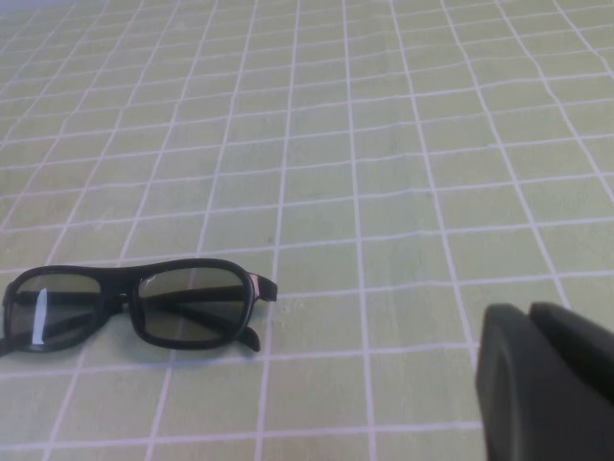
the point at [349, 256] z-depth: 34 cm
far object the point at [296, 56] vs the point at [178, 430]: the point at [296, 56]
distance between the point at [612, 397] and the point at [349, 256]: 26 cm
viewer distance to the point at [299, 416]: 27 cm
